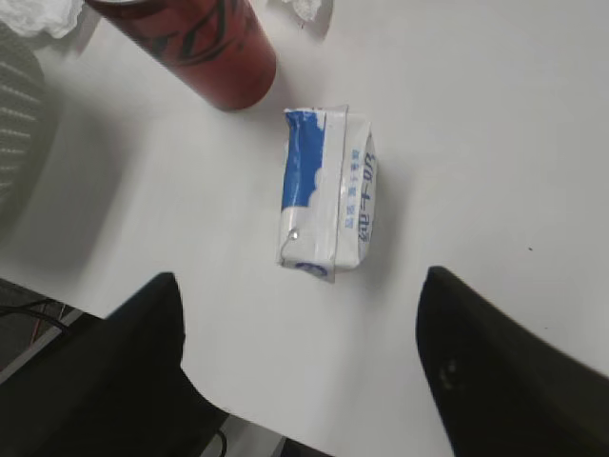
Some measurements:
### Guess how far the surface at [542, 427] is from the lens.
It's roughly 0.065 metres from the lens.

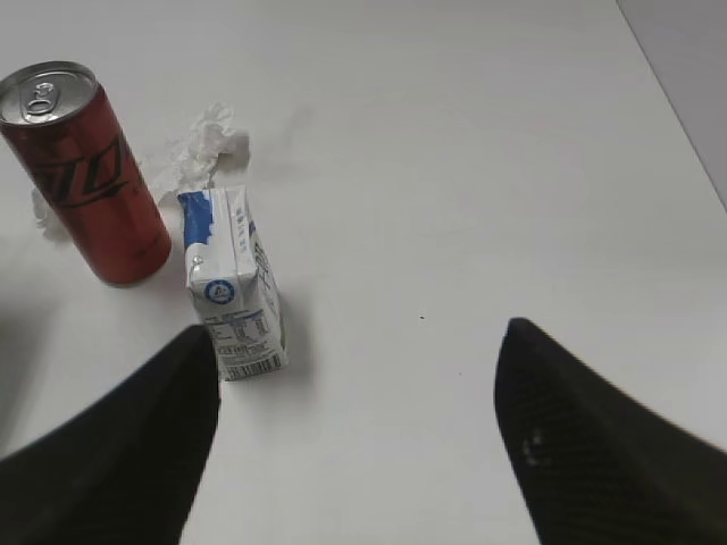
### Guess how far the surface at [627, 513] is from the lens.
It's roughly 0.069 metres from the lens.

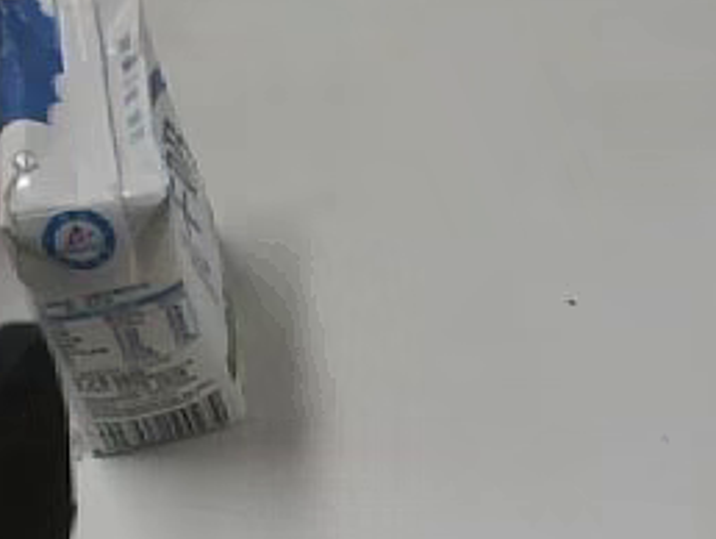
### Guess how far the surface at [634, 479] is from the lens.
It's roughly 0.329 metres from the lens.

